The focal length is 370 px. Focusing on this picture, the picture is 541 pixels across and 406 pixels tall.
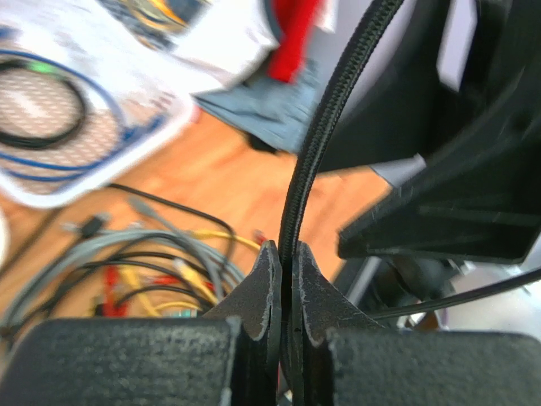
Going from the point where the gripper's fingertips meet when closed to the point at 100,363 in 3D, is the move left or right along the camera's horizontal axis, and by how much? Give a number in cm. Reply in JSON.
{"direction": "left", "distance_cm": 2.2}

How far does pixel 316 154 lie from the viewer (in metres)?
0.10

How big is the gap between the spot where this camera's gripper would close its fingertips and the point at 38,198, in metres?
0.32

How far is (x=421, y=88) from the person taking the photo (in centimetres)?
19.2

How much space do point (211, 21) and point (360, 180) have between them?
1.276ft

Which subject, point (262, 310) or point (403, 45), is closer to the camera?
point (262, 310)

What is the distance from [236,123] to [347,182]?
9.33 inches

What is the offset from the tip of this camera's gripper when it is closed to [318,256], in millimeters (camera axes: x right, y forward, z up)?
(69, 425, -64)

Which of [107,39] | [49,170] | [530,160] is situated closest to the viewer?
[530,160]

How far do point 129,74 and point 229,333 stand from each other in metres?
0.59

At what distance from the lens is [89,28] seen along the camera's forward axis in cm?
53.4

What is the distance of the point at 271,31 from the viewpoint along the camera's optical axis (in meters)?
0.58

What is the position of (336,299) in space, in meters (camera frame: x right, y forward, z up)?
(0.016, 0.087, -0.023)

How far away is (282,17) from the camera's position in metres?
0.58

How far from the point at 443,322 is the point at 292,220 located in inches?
22.53

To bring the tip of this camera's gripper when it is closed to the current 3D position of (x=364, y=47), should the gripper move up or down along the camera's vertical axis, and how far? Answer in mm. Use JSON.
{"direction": "up", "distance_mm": 60}

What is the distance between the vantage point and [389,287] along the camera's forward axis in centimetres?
52.5

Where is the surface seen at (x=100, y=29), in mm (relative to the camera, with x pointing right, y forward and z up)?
(-239, 528, 245)

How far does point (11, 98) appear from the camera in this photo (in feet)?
1.66

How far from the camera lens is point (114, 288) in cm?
42.0

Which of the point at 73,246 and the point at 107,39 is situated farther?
the point at 107,39

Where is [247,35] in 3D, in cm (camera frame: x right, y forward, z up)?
(-3.6, 58.8, 26.8)

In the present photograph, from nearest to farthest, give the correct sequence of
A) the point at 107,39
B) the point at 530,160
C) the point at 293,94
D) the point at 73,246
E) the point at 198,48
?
the point at 530,160, the point at 73,246, the point at 107,39, the point at 198,48, the point at 293,94

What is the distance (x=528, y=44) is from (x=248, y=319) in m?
0.15

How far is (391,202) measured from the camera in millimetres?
142

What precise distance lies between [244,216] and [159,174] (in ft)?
0.46

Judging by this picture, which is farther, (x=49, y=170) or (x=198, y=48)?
(x=198, y=48)
